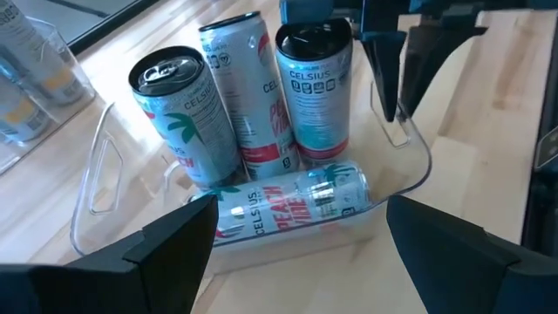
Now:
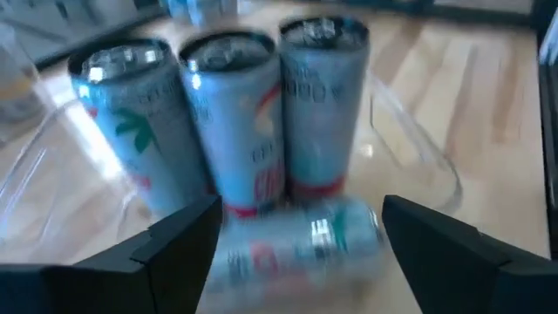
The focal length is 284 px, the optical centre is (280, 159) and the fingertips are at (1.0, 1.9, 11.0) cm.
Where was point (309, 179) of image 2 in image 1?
[314, 146]
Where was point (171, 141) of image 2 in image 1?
[208, 131]
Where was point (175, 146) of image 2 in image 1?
[212, 134]
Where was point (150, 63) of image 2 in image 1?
[190, 74]
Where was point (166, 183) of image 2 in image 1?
[205, 163]
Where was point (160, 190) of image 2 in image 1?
[200, 168]
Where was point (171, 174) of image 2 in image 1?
[209, 155]
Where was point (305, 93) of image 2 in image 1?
[307, 89]
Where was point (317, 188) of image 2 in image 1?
[323, 152]
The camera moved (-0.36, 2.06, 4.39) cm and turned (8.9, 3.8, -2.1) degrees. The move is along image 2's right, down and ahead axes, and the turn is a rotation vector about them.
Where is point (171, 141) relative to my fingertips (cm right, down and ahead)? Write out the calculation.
Match in image 1: (208, 131)
Lens distortion: small
With the camera's turn undone = (208, 131) rotated by (-8.9, -3.8, 2.1) degrees = (188, 172)
Parallax in y = 172 - 141 = 31 px
Pixels from centre = 172 - 159 = 13 px
Depth = (focal length · move down - pixels from centre · move ahead) / parallax = (284 · 2.06 - 13 · 4.39) / 31 = (585.04 - 57.07) / 31 = 527.97 / 31 = 17.0 cm
Right of the camera = (x - centre x) · depth / focal length = (171 - 280) · 17.0 / 284 = -6.5 cm
Down from the camera = (y - centre y) · depth / focal length = (141 - 159) · 17.0 / 284 = -1.1 cm
From the fingertips = (right, down, depth) - fingertips = (-6.5, -1.1, 17.0) - (1.0, 1.9, 11.0) = (-7.5, -3.0, 6.0) cm
Would closing now pinch that exact spot? no
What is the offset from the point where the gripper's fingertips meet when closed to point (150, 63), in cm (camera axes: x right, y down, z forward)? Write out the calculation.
Match in image 1: (190, 74)
Lens distortion: small
With the camera's turn undone = (190, 74) rotated by (-8.9, -3.8, 2.1) degrees = (175, 115)
Parallax in y = 115 - 63 = 52 px
Pixels from centre = 115 - 159 = -44 px
Depth = (focal length · move down - pixels from centre · move ahead) / parallax = (284 · 2.06 - (-44) · 4.39) / 52 = (585.04 - (-193.16)) / 52 = 778.2 / 52 = 15.0 cm
Right of the camera = (x - centre x) · depth / focal length = (150 - 280) · 15.0 / 284 = -6.9 cm
Down from the camera = (y - centre y) · depth / focal length = (63 - 159) · 15.0 / 284 = -5.1 cm
From the fingertips = (right, down, depth) - fingertips = (-6.9, -5.1, 15.0) - (1.0, 1.9, 11.0) = (-7.9, -7.0, 4.0) cm
Would closing now pinch that exact spot? no
